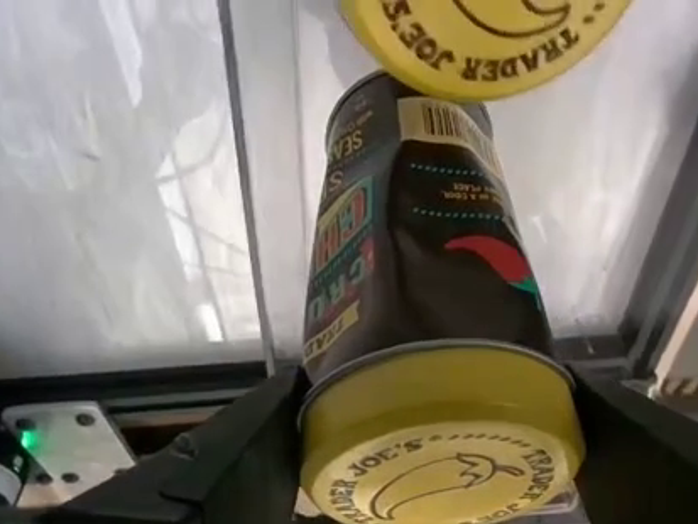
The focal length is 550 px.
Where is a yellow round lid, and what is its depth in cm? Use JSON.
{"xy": [447, 440], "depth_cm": 8.3}
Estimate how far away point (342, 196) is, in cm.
12.4
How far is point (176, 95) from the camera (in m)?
0.212
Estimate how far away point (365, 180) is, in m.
0.121
